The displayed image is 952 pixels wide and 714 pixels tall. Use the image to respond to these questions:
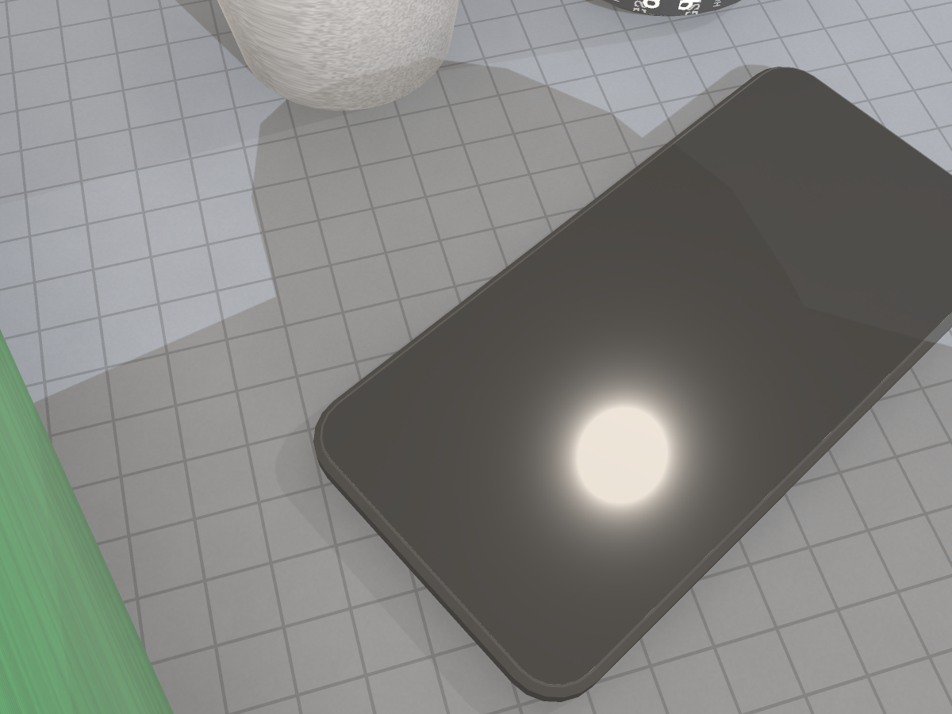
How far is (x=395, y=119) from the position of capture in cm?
25.5

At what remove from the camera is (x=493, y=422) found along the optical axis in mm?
208

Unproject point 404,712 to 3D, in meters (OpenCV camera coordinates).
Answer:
(-0.013, 0.066, 0.189)

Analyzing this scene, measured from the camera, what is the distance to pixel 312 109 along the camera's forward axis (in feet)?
0.841

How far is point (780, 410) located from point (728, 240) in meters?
0.043

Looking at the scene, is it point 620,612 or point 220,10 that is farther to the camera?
point 220,10

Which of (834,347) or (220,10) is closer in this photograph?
(834,347)

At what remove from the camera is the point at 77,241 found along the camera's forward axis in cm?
23.6

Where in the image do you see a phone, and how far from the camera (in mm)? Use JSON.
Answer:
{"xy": [650, 377], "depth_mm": 213}

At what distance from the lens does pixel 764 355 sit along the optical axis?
216 millimetres

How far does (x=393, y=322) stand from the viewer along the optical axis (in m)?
0.228

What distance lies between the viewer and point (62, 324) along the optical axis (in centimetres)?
22.6

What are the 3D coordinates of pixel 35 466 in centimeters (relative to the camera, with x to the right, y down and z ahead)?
(-7.9, 1.9, 18.0)

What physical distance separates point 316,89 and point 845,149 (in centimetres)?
12.9

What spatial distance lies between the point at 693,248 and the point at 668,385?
36 mm

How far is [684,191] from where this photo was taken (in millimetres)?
237

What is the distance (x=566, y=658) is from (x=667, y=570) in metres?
0.026

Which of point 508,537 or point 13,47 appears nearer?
point 508,537
